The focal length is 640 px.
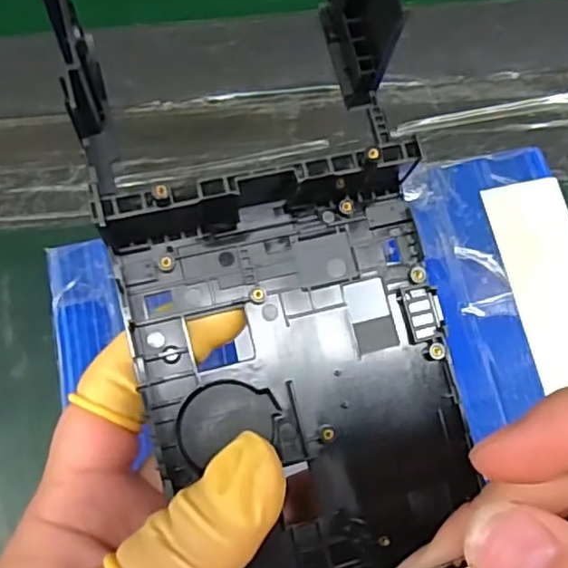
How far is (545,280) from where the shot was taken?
0.23 m

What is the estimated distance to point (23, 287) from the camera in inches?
9.37

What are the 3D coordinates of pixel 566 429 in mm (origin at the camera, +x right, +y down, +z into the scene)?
(52, 27, 112)

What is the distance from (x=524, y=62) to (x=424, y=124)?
0.174 ft

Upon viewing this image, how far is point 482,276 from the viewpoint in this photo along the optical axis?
8.84 inches

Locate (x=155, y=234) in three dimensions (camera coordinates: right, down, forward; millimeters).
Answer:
(-30, -12, 156)

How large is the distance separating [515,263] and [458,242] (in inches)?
0.84

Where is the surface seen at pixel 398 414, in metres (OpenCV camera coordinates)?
(0.028, 0.032, 0.153)

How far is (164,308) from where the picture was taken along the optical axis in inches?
6.02

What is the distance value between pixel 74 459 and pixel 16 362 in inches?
3.81

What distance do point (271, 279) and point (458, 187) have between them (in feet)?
0.37

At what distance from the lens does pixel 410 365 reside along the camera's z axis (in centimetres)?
15.6

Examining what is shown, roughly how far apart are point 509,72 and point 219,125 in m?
0.12

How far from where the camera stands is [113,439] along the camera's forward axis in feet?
0.48

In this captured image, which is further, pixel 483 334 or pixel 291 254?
pixel 483 334

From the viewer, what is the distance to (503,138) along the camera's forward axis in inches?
9.96

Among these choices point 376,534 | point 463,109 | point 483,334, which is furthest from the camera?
point 463,109

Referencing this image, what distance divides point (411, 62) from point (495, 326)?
11.7 centimetres

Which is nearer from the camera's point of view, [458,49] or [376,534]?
[376,534]

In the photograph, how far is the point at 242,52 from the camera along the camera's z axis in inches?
10.63

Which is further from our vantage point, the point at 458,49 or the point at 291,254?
the point at 458,49

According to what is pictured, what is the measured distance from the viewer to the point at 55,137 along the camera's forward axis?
0.26m

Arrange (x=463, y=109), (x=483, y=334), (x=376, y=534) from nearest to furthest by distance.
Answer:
(x=376, y=534) < (x=483, y=334) < (x=463, y=109)
